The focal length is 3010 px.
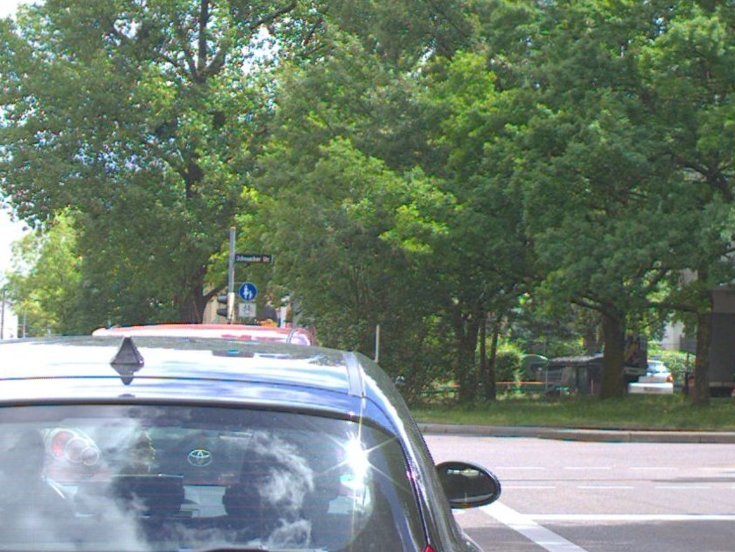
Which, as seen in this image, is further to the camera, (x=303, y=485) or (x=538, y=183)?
(x=538, y=183)

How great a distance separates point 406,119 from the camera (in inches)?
2799

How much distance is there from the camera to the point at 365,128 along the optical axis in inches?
2869

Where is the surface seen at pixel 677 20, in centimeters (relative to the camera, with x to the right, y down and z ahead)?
(651, -532, 6355)

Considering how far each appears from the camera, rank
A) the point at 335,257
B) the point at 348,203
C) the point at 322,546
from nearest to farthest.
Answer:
the point at 322,546, the point at 348,203, the point at 335,257

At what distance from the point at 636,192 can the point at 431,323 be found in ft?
21.7

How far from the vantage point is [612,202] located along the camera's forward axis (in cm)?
6644

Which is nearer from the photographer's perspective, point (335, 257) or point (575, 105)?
point (575, 105)

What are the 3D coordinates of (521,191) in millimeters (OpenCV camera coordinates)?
(3228, -1757, 63322)

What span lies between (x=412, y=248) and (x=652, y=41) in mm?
7510

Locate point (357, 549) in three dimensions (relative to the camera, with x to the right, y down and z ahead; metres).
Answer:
(-0.02, 0.56, 6.21)

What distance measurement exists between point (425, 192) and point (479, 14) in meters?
7.45

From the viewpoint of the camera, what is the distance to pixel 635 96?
5631 centimetres

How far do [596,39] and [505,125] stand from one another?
615 cm

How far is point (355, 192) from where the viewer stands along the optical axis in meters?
75.2

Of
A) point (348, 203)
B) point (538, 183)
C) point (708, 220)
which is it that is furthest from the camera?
point (348, 203)

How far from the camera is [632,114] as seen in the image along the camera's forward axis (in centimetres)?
5600

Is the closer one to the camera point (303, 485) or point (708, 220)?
point (303, 485)

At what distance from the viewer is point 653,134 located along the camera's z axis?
5602 cm

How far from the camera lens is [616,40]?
58584 mm

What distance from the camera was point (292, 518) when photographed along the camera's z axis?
6254 mm

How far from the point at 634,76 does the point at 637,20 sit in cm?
278

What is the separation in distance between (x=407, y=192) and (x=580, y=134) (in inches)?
175
